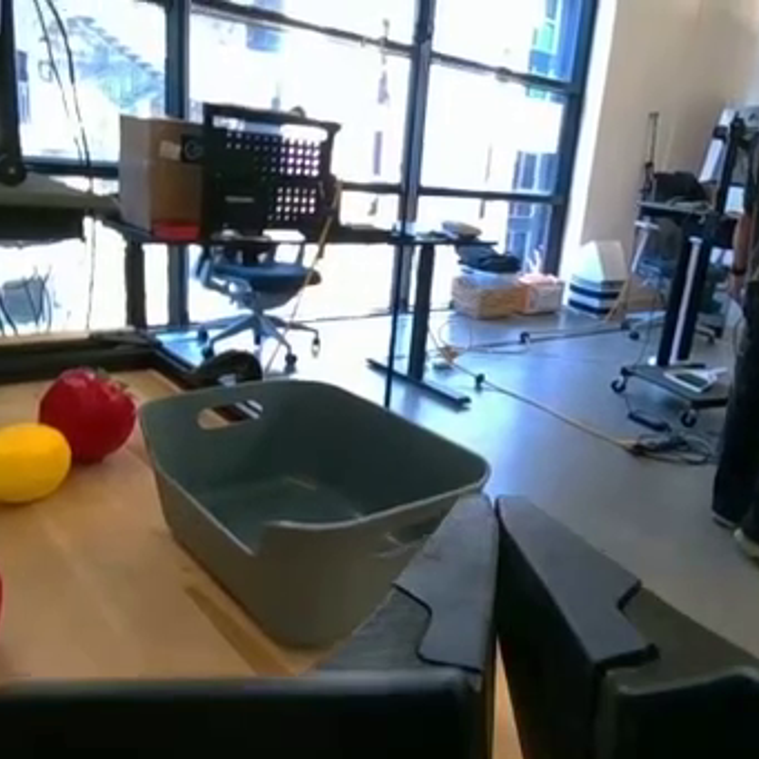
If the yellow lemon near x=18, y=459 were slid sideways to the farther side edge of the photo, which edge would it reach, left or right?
right
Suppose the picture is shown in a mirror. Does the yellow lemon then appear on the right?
yes
